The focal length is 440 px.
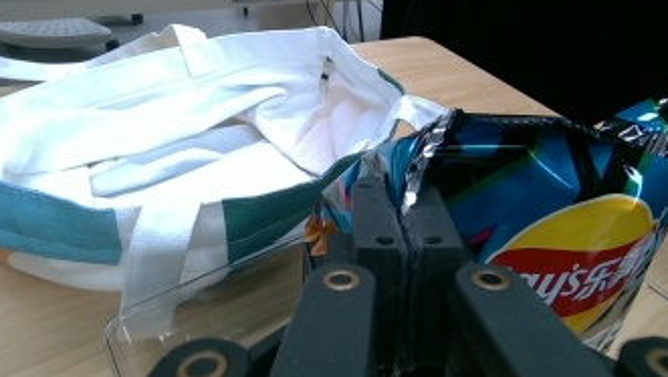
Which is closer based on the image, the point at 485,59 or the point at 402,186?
the point at 402,186

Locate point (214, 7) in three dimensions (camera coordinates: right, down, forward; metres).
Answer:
(-0.397, -0.608, 1.468)

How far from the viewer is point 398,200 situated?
10.3cm

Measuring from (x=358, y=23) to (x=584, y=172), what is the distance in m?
1.911

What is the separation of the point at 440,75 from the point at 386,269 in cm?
58.3

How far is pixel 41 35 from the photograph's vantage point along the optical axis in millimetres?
1658

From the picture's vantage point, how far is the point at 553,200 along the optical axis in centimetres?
11.3

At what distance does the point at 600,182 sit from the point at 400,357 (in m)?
0.071

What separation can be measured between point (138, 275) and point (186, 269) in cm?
2.2

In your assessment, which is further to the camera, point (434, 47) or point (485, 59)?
point (485, 59)

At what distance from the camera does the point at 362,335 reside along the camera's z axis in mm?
59

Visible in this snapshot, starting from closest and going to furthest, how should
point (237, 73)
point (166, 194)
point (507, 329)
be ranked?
point (507, 329) → point (166, 194) → point (237, 73)

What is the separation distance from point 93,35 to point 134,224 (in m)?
1.868

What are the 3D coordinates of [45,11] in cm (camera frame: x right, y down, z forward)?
(-82.1, -50.6, 125.8)

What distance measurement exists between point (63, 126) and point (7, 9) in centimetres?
119.4

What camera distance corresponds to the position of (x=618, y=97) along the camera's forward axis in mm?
1179

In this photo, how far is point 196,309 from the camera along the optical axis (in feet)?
0.938

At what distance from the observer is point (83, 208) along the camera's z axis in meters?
0.194

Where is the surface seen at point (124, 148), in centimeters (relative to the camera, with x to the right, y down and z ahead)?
(-17.2, -3.3, 36.3)

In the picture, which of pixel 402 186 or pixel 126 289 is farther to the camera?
pixel 126 289

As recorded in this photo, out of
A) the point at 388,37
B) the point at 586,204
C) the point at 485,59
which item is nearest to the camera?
the point at 586,204

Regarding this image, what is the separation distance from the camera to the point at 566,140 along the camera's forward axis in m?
0.108

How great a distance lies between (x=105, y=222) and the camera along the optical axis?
0.197 metres
